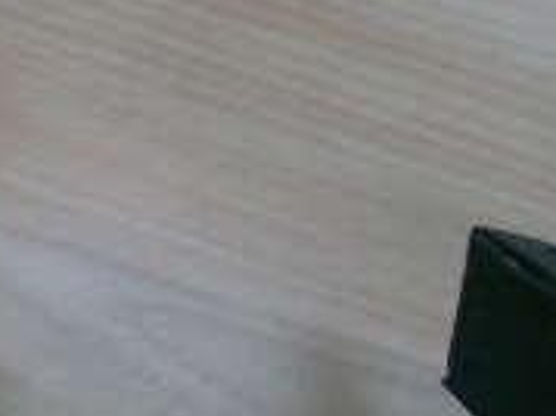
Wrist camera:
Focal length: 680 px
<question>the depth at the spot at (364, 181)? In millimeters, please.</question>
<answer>It's 147 mm away.</answer>
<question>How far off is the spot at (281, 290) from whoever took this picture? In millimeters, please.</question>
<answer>Approximately 135 mm.</answer>
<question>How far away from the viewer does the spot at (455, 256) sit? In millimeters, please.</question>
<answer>145 mm.</answer>
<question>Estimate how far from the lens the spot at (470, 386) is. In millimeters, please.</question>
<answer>Roughly 101 mm from the viewpoint.</answer>
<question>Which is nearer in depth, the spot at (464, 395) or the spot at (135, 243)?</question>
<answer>The spot at (464, 395) is in front.</answer>
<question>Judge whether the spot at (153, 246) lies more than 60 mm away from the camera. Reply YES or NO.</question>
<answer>YES.</answer>
